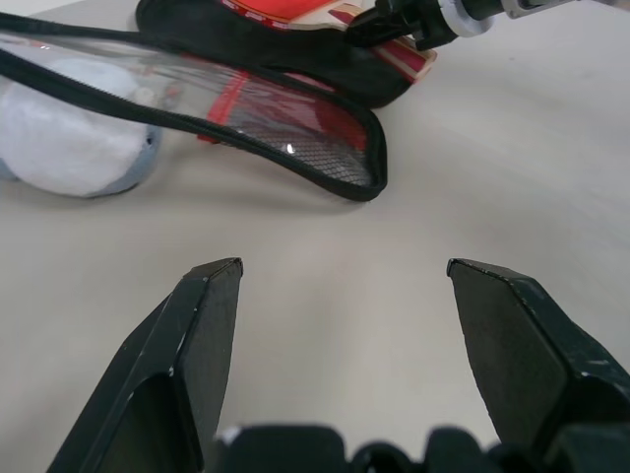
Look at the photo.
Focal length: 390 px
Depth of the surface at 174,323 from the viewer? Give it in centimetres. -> 6.6
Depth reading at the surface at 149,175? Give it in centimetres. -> 23.5
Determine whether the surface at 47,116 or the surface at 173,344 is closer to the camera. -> surface at 173,344
